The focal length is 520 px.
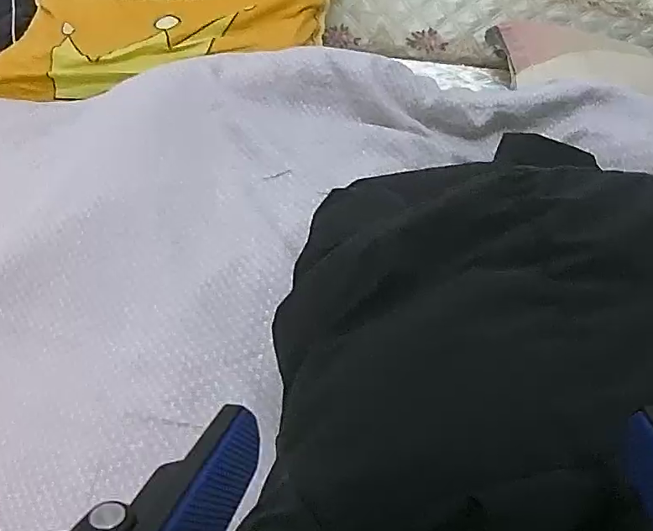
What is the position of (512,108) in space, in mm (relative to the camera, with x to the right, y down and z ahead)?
(170, -149, 447)

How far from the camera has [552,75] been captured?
0.612m

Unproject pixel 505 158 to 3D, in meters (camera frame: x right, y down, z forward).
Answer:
(0.134, -0.083, 0.370)

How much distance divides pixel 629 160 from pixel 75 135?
1.752 ft

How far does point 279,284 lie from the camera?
31.6cm

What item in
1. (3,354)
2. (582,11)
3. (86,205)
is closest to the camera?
(3,354)

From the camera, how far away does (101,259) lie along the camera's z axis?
321 millimetres

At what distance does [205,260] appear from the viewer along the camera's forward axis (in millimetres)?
327

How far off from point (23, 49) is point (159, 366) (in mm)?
734

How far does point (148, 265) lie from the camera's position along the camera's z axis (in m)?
0.319

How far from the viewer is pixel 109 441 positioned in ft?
0.763

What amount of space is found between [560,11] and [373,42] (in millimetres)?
347

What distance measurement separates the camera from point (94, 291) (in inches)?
11.91

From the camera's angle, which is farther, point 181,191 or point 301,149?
point 301,149

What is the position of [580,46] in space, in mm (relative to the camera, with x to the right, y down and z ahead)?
(365, -335, 655)

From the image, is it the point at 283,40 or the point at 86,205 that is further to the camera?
the point at 283,40

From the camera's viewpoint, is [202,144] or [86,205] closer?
[86,205]

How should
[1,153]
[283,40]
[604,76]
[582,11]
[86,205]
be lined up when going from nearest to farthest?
[86,205]
[1,153]
[604,76]
[283,40]
[582,11]

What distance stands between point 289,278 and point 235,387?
0.084 m

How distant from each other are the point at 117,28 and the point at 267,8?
250mm

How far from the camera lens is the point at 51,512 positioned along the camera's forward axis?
20.1 centimetres

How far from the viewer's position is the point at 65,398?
0.249 meters

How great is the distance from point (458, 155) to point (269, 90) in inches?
7.06
